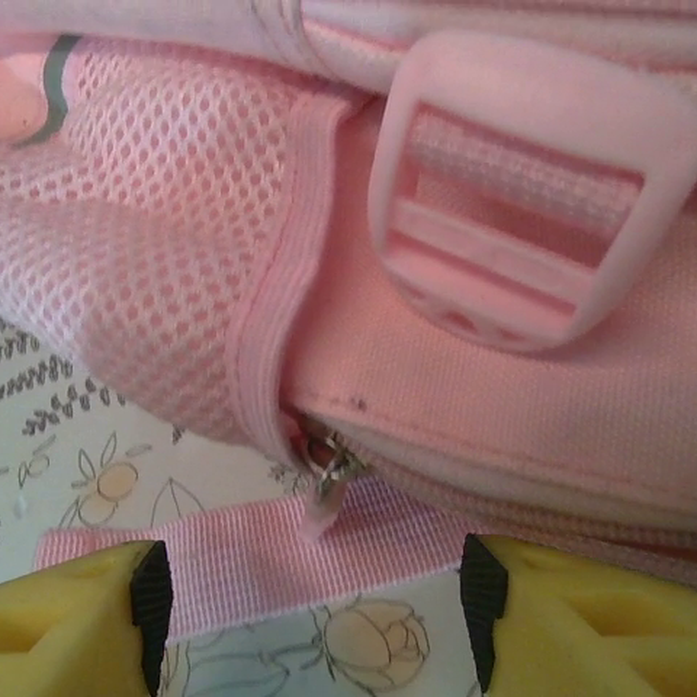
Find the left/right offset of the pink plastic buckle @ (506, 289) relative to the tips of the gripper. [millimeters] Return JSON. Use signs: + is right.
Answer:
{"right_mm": 25}
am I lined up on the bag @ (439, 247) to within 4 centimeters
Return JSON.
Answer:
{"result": false}
